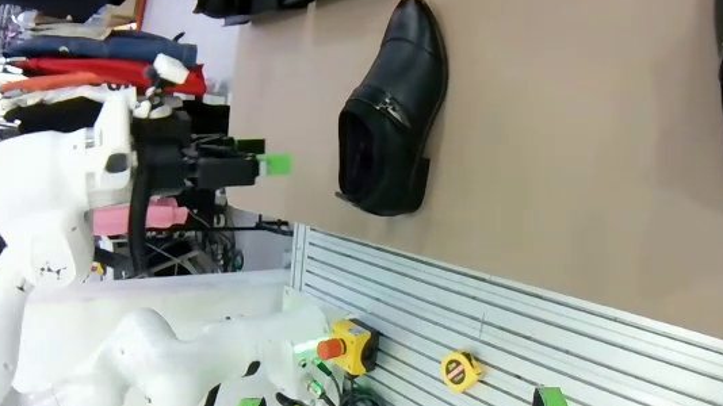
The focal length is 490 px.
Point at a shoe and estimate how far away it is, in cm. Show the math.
Pixel: (387, 117)
Edge pixels: (351, 96), (436, 114)
Apparent size = sqrt((436 - 351)^2 + (114 - 96)^2) = 87 px
Physical size ≈ 10.0 cm
Distance from the camera = focal length * physical size / apparent size = 490 * 10.0 / 87 = 56.3 cm
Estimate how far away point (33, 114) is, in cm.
131.6
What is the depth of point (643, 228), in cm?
40.3
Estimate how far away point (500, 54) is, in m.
0.50
